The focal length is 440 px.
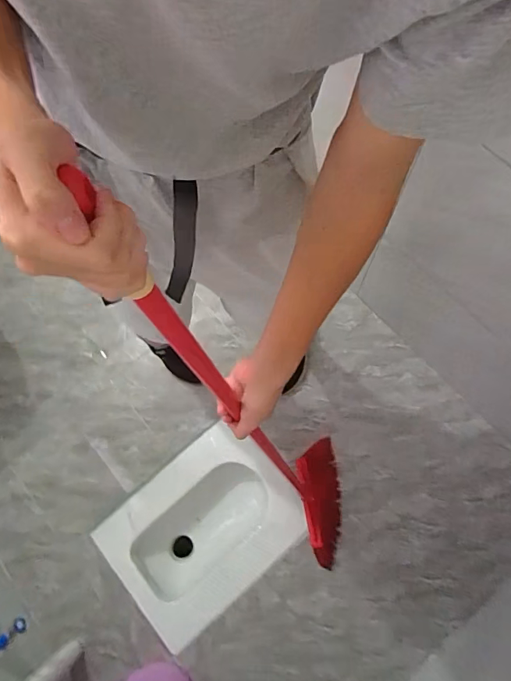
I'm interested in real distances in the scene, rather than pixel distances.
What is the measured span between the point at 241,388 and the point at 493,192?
753 mm

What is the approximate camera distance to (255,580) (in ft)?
4.21

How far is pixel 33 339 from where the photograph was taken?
1483 millimetres

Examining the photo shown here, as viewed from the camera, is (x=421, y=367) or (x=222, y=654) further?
(x=421, y=367)

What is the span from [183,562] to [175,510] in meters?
0.16

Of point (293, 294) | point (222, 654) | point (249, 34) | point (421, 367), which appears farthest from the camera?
point (421, 367)

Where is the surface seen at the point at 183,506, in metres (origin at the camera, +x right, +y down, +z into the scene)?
(-0.238, 0.550, 1.471)

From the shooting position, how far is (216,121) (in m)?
0.38

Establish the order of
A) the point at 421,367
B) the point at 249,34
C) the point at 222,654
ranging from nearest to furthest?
the point at 249,34
the point at 222,654
the point at 421,367

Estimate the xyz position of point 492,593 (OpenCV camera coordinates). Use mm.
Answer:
(626, 668, 1174)

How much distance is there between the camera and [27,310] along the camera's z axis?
59.36 inches

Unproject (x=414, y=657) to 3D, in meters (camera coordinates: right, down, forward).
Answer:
(0.411, 0.819, 1.148)

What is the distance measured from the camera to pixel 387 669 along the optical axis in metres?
1.15

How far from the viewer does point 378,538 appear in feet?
4.19

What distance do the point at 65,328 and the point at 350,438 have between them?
100.9 centimetres

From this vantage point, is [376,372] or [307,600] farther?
[376,372]

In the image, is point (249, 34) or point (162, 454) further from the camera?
point (162, 454)

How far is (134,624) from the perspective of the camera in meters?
1.26

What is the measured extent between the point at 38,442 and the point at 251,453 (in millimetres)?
677

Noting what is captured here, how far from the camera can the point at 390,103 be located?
29.1 cm

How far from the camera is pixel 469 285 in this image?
104.9 cm

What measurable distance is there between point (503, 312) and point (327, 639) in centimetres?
96.4

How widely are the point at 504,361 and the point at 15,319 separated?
1.47 m
